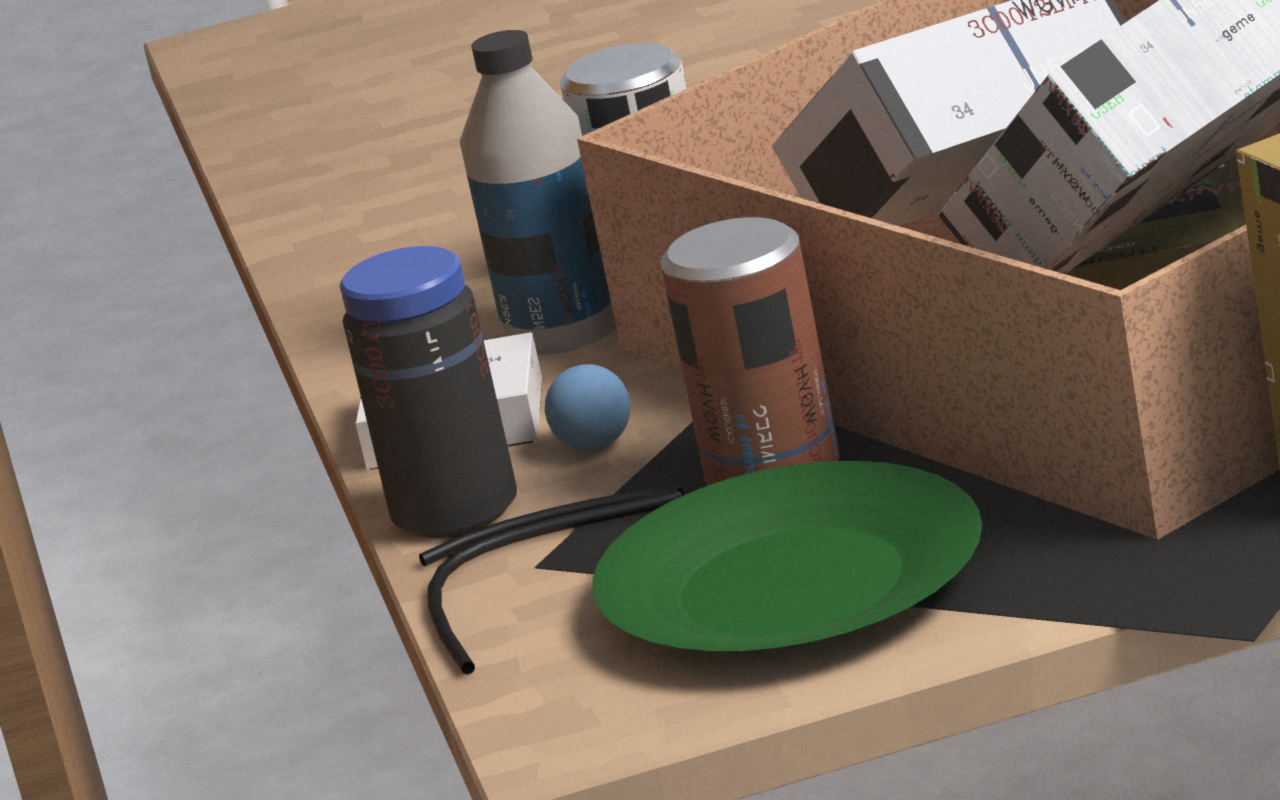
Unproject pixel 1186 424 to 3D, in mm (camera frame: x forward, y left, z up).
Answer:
(1748, -243, -11)

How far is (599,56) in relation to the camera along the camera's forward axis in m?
2.116

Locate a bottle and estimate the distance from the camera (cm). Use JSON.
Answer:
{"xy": [533, 202], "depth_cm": 203.7}

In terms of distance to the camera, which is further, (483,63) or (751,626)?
(483,63)

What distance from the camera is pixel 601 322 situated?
2.077m

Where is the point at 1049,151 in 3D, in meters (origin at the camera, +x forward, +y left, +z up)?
(1.763, -0.184, 0.112)

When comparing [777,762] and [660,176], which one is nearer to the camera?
[777,762]

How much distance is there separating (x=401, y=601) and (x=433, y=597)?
1.00 inches

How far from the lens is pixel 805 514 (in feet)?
5.991

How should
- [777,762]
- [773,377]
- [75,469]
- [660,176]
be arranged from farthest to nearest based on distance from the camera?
[75,469], [660,176], [773,377], [777,762]

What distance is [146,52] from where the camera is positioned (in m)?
2.680

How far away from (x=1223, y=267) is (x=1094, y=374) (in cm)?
7.4

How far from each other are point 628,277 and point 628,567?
0.884 feet

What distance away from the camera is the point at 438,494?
188.0cm

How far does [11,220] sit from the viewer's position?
16.697 feet

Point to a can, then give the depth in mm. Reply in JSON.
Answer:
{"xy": [748, 347], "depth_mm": 1826}

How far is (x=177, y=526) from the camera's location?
4.135 meters

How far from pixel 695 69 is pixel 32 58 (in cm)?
340.3

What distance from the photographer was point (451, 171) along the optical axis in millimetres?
2351
